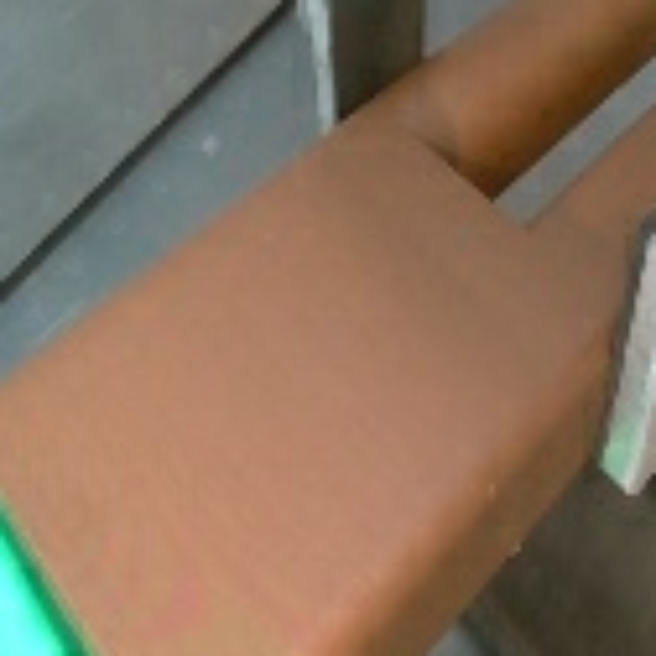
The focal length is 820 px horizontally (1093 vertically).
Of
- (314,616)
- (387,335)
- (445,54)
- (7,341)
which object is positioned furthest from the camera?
(7,341)

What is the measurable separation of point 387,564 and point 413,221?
0.049 m

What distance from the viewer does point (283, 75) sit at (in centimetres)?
41.7

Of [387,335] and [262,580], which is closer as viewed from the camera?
[262,580]

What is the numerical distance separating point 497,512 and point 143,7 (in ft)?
1.090

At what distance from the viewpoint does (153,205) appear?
15.93 inches

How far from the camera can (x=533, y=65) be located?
0.550ft

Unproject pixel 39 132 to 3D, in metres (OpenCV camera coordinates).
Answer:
(-0.128, -0.064, 0.395)

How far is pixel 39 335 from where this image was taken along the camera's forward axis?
15.42 inches

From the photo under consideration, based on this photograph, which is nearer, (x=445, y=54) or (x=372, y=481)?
(x=372, y=481)

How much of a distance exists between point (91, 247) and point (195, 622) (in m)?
0.322

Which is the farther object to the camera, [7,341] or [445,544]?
[7,341]

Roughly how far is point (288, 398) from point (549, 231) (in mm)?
49

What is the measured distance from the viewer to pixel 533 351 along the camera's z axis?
12.2 cm

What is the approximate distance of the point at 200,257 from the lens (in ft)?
0.446

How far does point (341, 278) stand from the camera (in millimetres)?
131

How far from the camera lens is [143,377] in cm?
12.2

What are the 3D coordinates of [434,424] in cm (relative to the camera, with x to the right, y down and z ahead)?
(1.5, 1.0, 11.6)

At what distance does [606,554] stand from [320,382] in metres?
0.204

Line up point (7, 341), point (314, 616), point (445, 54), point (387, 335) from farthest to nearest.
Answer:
1. point (7, 341)
2. point (445, 54)
3. point (387, 335)
4. point (314, 616)

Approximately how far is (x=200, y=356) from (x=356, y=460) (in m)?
0.027

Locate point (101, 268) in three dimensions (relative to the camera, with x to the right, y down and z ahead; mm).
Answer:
(-103, -19, 398)

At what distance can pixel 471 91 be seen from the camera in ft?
0.530
